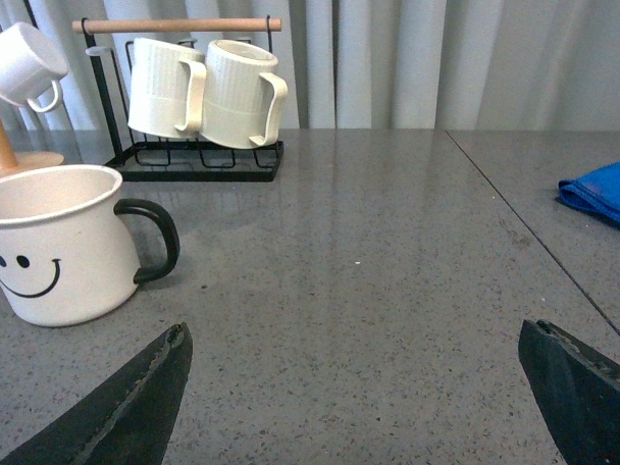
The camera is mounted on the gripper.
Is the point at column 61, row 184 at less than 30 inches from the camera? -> yes
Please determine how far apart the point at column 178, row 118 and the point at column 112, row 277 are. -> 9.4 inches
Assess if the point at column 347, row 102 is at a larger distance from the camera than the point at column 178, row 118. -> yes
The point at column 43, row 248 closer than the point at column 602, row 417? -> no
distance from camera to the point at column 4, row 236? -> 9.2 inches
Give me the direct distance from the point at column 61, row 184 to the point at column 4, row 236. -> 3.2 inches
